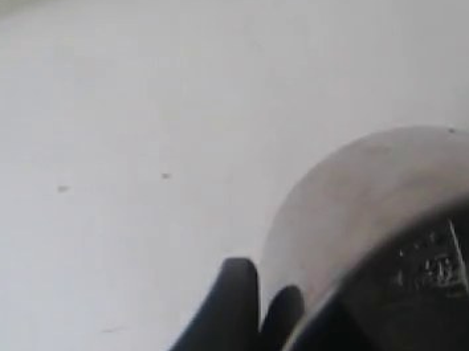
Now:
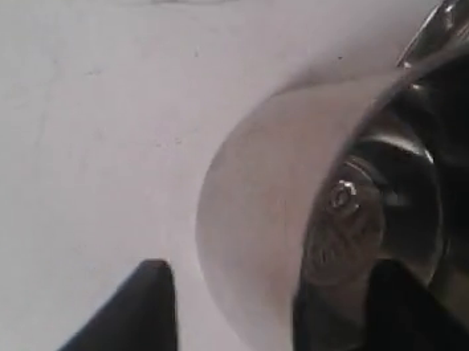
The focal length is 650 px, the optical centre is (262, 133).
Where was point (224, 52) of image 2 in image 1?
out of view
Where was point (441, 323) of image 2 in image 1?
on the gripper
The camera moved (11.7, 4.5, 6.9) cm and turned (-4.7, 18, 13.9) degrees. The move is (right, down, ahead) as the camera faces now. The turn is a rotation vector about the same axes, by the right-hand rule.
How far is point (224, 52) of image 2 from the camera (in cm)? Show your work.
In image 1: out of view, so can't triangulate
Depth ≈ 17.1 cm
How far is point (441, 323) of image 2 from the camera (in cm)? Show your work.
In image 1: it moves with the camera, so can't triangulate
Depth ≈ 9.3 cm
